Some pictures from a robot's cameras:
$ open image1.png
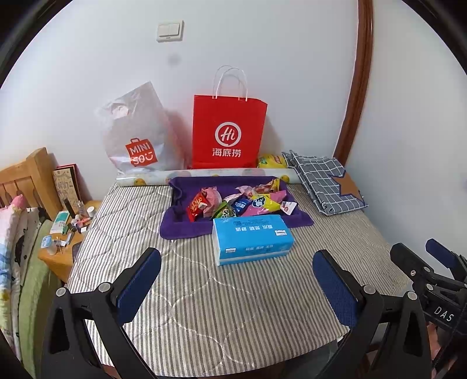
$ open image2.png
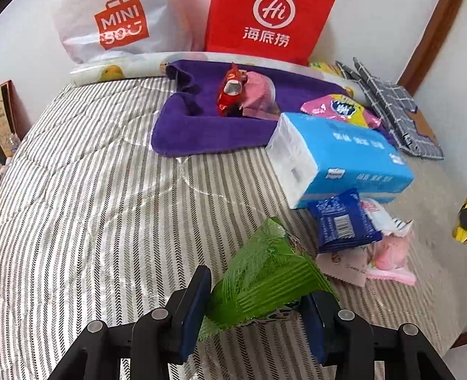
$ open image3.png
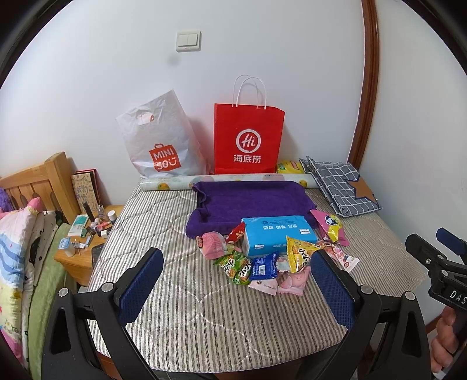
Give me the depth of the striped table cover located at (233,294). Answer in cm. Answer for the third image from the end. approximately 29.7cm
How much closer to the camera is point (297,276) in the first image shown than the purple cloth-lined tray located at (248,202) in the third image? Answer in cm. 21.4cm
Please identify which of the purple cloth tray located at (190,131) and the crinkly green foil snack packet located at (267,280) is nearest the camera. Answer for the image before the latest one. the crinkly green foil snack packet
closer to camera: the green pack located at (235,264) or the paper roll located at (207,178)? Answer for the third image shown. the green pack
